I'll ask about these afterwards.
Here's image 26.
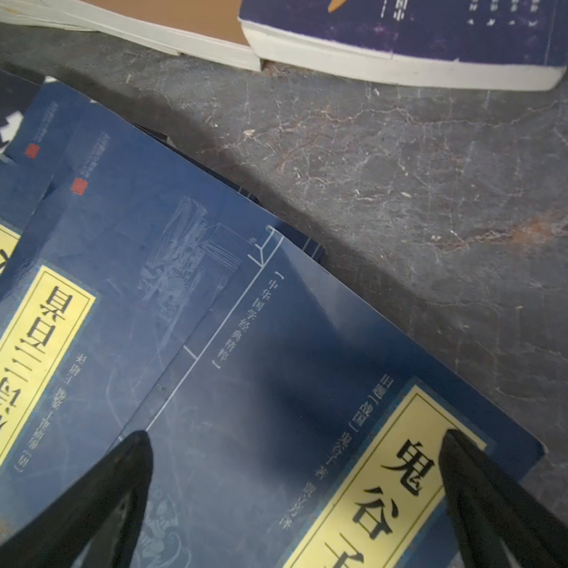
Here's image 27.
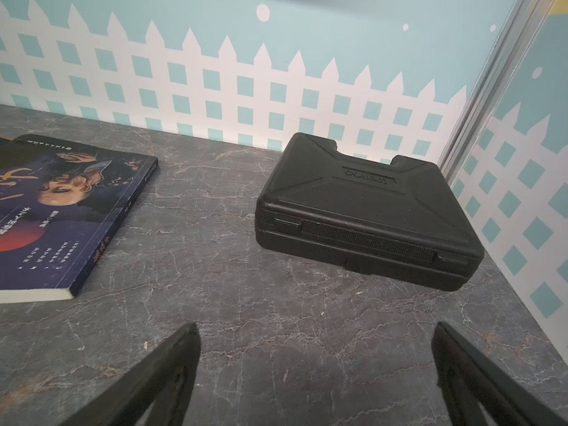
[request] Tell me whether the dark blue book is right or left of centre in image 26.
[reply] Left.
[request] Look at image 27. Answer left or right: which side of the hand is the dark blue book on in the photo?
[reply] Left.
